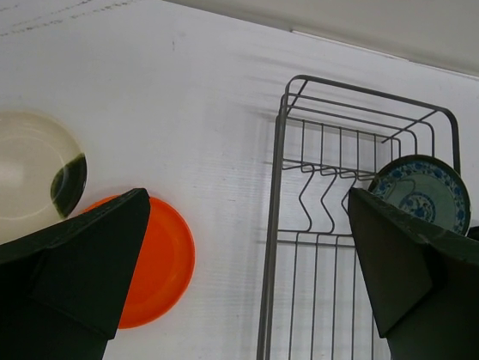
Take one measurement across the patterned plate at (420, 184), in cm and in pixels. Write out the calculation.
True span ≈ 12.4 cm
Edges: (384, 168), (470, 207)
Apparent span = √((470 - 384)² + (207 - 168)²) = 94 px
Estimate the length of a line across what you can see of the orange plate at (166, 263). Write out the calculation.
True span ≈ 12.7 cm
Edges: (150, 320), (177, 212)
Apparent span = √((177 - 150)² + (320 - 212)²) = 111 px
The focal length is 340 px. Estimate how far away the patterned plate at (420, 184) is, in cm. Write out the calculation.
Depth = focal length × true span / apparent span = 340 × 12.4 / 94 = 44.9 cm
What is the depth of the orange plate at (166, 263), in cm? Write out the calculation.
Depth = focal length × true span / apparent span = 340 × 12.7 / 111 = 38.9 cm
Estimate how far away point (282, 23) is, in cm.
53.2
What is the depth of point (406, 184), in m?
0.462
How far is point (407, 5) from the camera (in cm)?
47.6
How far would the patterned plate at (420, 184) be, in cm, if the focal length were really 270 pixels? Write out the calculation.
Depth = focal length × true span / apparent span = 270 × 12.4 / 94 = 35.6 cm
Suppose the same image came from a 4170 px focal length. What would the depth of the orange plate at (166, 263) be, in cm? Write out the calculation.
Depth = focal length × true span / apparent span = 4170 × 12.7 / 111 = 477.1 cm
